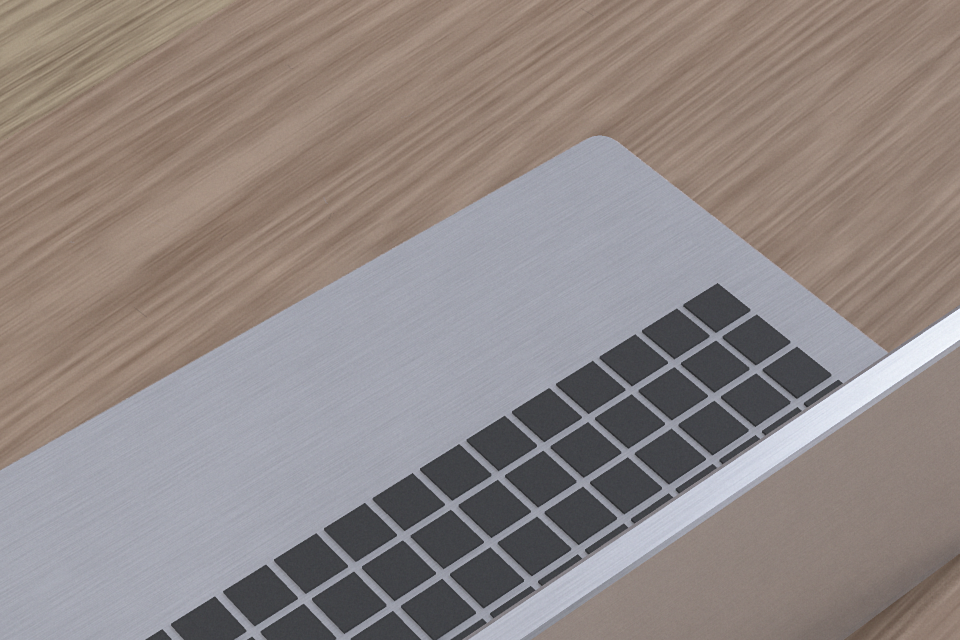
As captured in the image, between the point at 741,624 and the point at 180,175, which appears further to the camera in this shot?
the point at 180,175

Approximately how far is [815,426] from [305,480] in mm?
261

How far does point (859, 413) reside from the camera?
508 millimetres

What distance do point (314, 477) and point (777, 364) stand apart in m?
0.158

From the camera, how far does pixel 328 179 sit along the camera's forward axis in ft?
2.761

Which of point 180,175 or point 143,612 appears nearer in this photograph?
point 143,612

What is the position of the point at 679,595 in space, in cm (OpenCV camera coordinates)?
(4.5, 6.2, 52.1)

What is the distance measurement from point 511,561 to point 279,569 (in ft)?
0.232

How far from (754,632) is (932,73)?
34.6cm

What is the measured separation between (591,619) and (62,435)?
0.985 feet

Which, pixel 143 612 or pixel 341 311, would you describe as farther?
pixel 341 311

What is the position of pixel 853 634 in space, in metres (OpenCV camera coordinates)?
(0.114, 0.096, 0.706)

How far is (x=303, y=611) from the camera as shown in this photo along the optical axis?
693 millimetres

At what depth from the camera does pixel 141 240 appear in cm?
81.9

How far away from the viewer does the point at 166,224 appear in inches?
32.45

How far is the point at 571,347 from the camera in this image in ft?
2.525

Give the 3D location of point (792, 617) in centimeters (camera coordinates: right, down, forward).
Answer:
(8.4, 8.0, 62.6)

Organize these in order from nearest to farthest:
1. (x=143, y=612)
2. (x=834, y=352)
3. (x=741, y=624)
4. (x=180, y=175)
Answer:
(x=741, y=624), (x=143, y=612), (x=834, y=352), (x=180, y=175)

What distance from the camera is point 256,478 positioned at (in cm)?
72.9

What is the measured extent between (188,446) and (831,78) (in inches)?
11.84

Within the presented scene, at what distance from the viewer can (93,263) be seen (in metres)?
0.810

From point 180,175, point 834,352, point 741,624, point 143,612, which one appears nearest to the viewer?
point 741,624

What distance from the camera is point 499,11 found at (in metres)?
0.909
